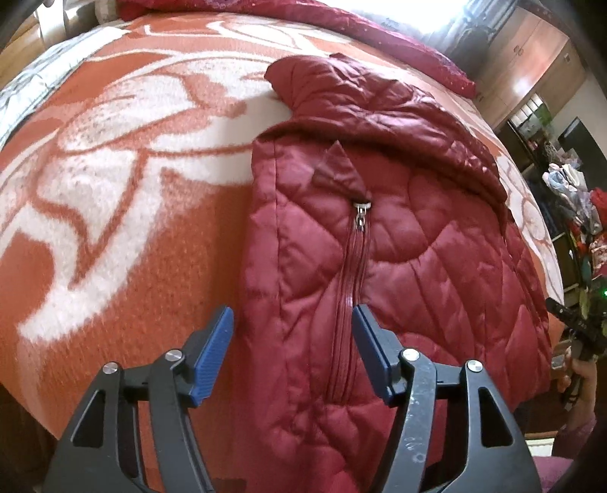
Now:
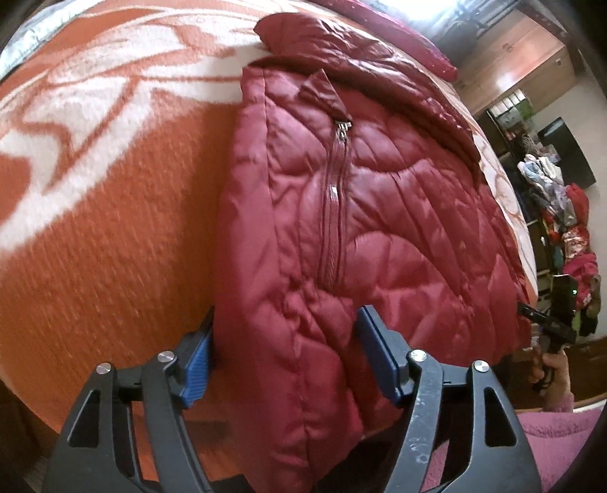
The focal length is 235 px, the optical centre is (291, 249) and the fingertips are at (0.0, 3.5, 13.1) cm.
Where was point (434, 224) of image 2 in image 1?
[453, 306]
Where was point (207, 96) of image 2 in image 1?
[218, 177]
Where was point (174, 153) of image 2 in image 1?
[189, 258]
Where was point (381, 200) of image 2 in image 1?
[398, 299]
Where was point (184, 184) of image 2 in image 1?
[202, 295]
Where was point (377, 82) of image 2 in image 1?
[397, 141]
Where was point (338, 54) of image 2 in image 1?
[354, 110]
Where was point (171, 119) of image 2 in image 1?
[182, 212]
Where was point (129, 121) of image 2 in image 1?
[141, 215]
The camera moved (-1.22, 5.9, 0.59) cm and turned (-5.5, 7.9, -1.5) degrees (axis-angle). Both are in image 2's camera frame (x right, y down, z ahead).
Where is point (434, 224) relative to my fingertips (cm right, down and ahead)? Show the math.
In image 1: (453, 306)
Lens distortion: too large to triangulate
Depth by eye: about 18.0 cm
Right of the camera: about 12.7 cm
Down from the camera: about -2.2 cm
Offset = (right, down, depth) - fingertips = (12.7, -2.2, 18.0) - (0.0, 3.5, 13.1) = (12.7, -5.7, 4.9) cm
Between the fingers? no
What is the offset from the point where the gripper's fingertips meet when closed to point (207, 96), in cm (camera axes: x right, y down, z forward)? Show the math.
In image 1: (218, 177)
Lens distortion: too large to triangulate
Depth by eye: about 17.8 cm
Right of the camera: about -8.0 cm
Down from the camera: about -14.5 cm
Offset = (right, down, depth) - fingertips = (-8.0, -14.5, 17.8) - (0.0, 3.5, 13.1) = (-8.0, -18.0, 4.7) cm
Between the fingers? no
